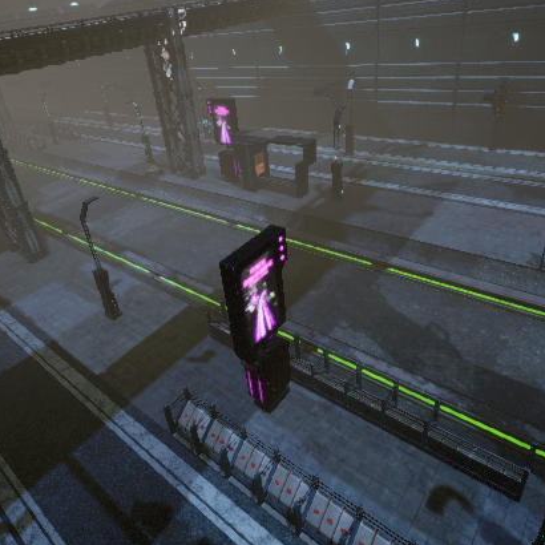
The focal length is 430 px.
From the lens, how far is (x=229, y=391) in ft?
50.4

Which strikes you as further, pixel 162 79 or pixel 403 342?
pixel 162 79

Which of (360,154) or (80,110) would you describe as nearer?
(360,154)

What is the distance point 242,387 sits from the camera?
50.7ft

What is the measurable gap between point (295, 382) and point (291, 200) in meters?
15.0

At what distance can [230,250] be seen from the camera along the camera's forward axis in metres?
25.2

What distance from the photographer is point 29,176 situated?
4060cm

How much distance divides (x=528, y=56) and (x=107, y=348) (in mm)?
30577

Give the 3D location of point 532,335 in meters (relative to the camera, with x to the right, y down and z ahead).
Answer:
(10.02, 2.32, 18.15)

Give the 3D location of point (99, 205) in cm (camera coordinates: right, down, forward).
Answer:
(-1406, -549, 3267)

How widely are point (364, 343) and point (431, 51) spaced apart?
78.1 ft

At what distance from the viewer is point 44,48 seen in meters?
20.0

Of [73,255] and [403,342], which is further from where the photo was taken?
[73,255]

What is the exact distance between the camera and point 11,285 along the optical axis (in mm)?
22039

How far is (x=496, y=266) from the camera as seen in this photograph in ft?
67.8

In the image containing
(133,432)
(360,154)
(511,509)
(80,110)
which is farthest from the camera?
(80,110)

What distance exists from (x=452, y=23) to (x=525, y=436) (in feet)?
88.0

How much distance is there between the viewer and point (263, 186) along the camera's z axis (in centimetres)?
2986

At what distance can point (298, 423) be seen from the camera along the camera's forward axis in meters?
14.2

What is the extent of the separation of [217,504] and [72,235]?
21946 mm

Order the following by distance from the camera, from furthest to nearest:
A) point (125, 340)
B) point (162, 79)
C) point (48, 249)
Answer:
point (162, 79) > point (48, 249) > point (125, 340)

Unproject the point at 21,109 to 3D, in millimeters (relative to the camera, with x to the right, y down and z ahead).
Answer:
(-44107, -28686, 68080)

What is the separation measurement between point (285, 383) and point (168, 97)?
81.8 ft
